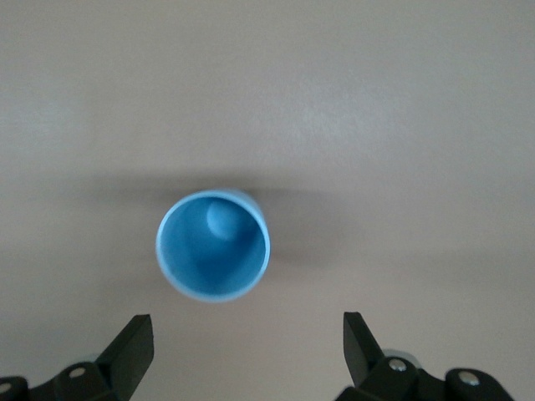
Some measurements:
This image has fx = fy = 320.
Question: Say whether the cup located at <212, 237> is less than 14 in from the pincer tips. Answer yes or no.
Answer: yes

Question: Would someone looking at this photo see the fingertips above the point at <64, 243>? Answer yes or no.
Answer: no

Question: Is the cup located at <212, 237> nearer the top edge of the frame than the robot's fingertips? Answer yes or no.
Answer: yes

